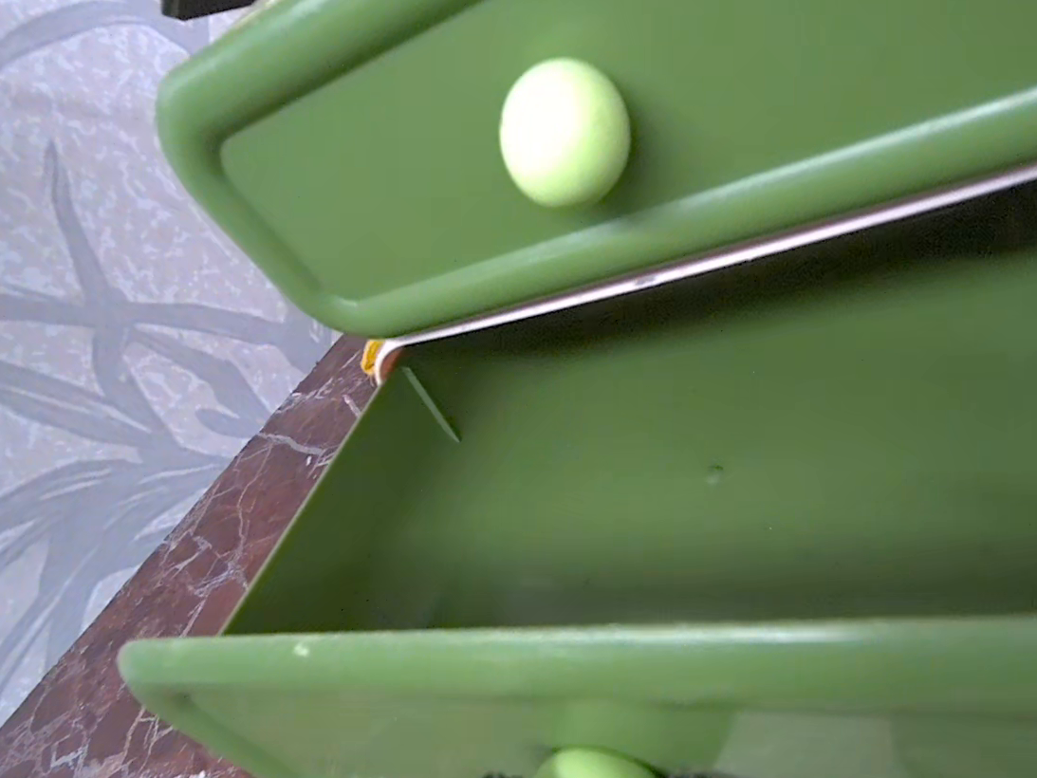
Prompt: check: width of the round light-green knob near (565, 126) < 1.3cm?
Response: No.

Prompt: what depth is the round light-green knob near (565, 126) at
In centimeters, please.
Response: 11.2

